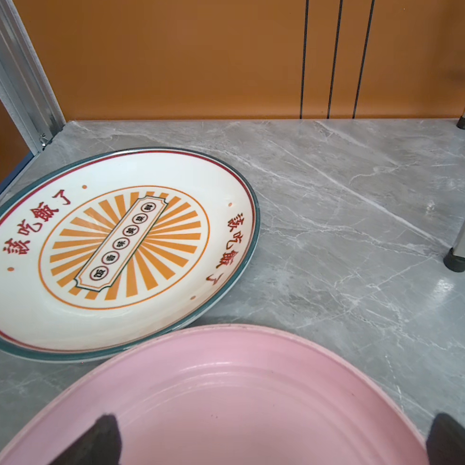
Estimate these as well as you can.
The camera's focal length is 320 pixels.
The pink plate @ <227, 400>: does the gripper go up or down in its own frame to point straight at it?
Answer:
down
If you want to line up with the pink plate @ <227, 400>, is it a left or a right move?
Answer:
left
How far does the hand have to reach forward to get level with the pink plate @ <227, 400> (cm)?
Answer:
5.9
